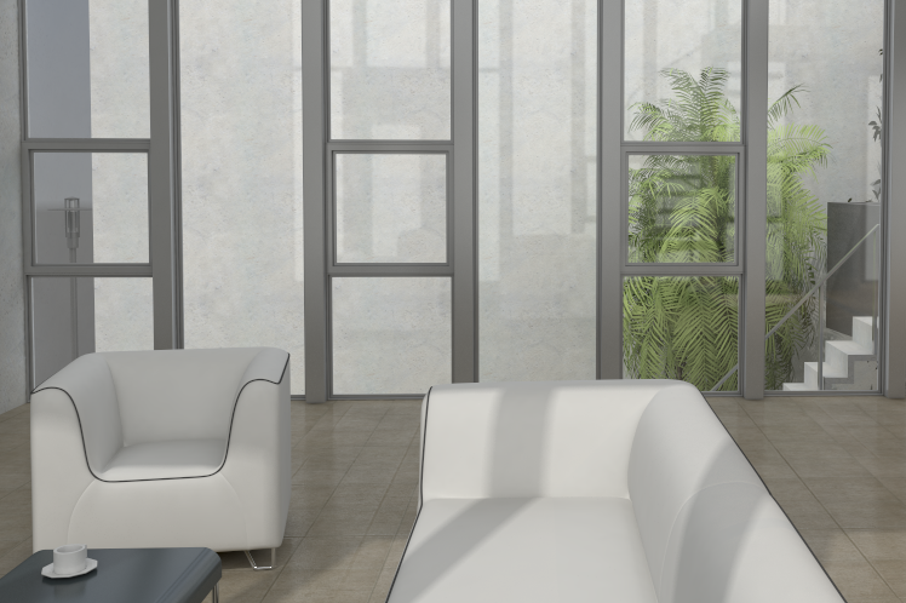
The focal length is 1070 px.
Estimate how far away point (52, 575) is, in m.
2.804
